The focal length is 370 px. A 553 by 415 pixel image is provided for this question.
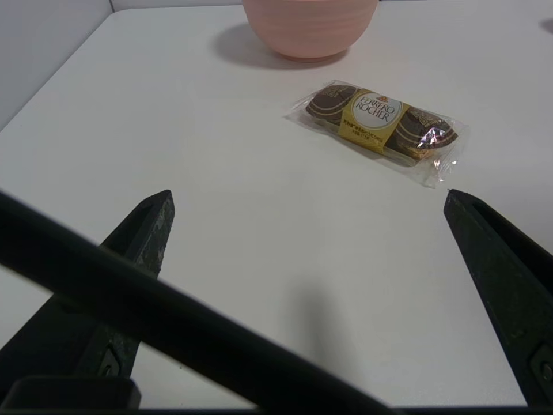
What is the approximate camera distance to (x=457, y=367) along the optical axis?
0.167 meters

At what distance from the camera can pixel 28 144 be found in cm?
30.7

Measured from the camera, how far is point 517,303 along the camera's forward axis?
0.086 meters

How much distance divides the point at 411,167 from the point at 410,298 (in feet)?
0.359

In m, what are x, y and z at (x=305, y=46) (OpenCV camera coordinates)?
(0.029, -0.160, 0.370)

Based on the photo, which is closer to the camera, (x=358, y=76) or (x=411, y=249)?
(x=411, y=249)

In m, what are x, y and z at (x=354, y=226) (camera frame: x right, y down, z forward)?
(0.049, 0.012, 0.231)

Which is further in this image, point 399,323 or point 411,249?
point 411,249

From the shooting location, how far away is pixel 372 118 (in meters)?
0.270

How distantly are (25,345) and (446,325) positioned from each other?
17.7cm

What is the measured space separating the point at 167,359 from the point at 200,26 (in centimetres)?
44.6

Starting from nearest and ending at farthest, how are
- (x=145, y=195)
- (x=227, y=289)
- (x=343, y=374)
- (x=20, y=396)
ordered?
(x=20, y=396)
(x=343, y=374)
(x=227, y=289)
(x=145, y=195)

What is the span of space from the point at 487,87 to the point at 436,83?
0.154ft

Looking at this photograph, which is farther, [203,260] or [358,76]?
[358,76]

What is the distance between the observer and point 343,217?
0.776ft

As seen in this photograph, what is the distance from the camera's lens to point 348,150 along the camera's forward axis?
0.939 ft

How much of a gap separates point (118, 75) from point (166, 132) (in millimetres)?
133

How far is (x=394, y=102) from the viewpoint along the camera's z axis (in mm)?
276

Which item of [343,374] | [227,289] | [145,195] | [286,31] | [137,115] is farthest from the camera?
[286,31]

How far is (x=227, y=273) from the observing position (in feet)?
0.685

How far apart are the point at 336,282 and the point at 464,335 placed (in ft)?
0.220

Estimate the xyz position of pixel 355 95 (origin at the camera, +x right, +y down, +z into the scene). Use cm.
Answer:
(6.0, -8.5, 28.2)

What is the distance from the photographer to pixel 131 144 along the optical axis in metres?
0.302
